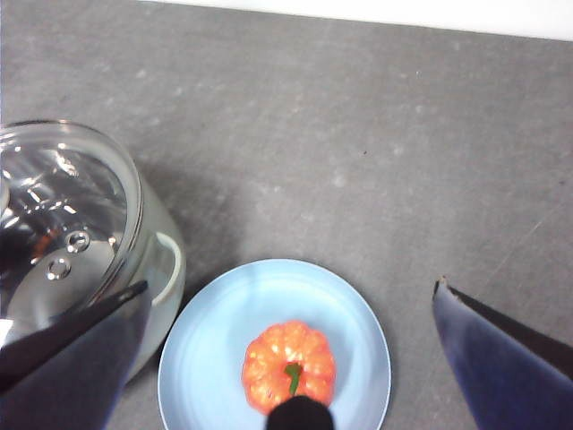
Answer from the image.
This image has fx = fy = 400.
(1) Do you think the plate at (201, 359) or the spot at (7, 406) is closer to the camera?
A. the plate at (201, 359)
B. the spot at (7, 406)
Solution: B. the spot at (7, 406)
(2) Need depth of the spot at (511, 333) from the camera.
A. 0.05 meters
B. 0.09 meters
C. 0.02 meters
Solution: B. 0.09 meters
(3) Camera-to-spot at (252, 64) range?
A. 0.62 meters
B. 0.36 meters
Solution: A. 0.62 meters
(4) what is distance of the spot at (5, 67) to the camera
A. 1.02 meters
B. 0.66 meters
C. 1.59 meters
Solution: B. 0.66 meters
